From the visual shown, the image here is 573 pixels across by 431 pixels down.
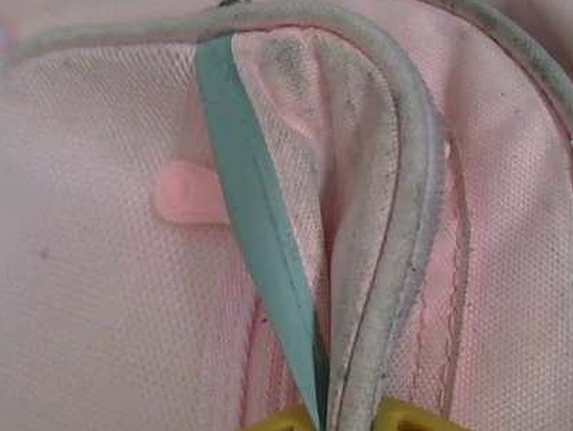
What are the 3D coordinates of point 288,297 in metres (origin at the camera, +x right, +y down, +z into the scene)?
(0.001, 0.014, 0.093)

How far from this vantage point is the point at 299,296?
0.092m

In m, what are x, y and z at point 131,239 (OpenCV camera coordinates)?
(-0.039, 0.006, 0.144)

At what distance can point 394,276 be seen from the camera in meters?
0.084

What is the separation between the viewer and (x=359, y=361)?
0.079 m

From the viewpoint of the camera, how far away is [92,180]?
151 millimetres

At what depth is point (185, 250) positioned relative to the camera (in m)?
0.139

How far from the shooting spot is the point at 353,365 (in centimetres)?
7.9

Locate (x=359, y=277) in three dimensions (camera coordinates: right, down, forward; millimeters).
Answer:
(11, 10, 85)

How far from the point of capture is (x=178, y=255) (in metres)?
0.139

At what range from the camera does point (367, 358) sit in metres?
0.079

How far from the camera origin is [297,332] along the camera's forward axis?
3.55 inches
